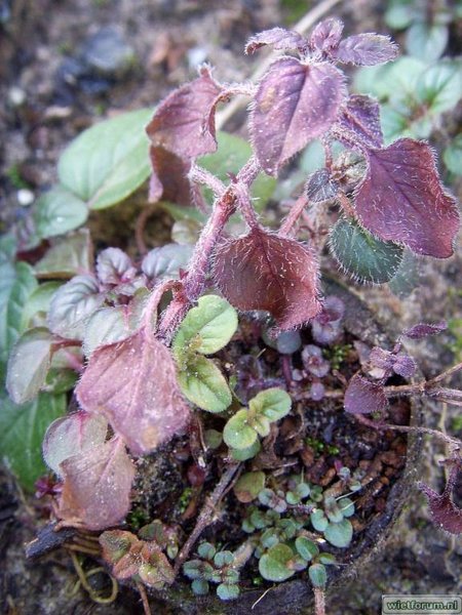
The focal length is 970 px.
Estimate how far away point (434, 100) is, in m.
0.292
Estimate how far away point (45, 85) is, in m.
0.354
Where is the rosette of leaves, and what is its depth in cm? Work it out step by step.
Location: (256, 420)
Endpoints: (230, 448), (284, 391)
Apparent span = sqrt((284 - 230)**2 + (448 - 391)**2) = 79 px
Actual span ~ 1.9 cm
Distance from the camera = focal length * actual span / apparent span = 970 * 1.9 / 79 = 23.3 cm
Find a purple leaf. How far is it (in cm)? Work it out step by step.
Location: (135, 392)
Endpoints: (107, 345), (165, 441)
Apparent span = sqrt((165 - 107)**2 + (441 - 345)**2) = 112 px
Actual span ~ 2.4 cm
Distance from the camera = focal length * actual span / apparent span = 970 * 2.4 / 112 = 20.8 cm
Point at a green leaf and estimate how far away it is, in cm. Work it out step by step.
Location: (108, 160)
Endpoints: (75, 194), (152, 111)
Apparent span = sqrt((152 - 75)**2 + (194 - 111)**2) = 113 px
Actual span ~ 3.5 cm
Distance from the camera = focal length * actual span / apparent span = 970 * 3.5 / 113 = 30.0 cm
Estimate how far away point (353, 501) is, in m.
0.242
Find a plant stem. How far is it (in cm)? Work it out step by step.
Location: (205, 515)
Endpoints: (175, 572), (235, 463)
Apparent span = sqrt((235 - 175)**2 + (572 - 463)**2) = 124 px
Actual span ~ 3.1 cm
Distance from the camera = focal length * actual span / apparent span = 970 * 3.1 / 124 = 24.2 cm
